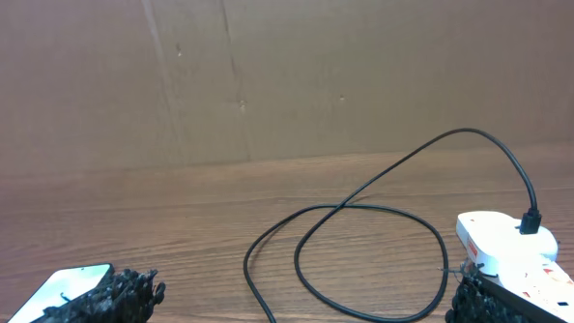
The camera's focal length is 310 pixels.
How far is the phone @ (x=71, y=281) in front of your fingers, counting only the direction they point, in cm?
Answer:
20.6cm
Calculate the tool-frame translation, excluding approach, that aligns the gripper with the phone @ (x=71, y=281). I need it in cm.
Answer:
left: 27.8cm and down: 19.8cm
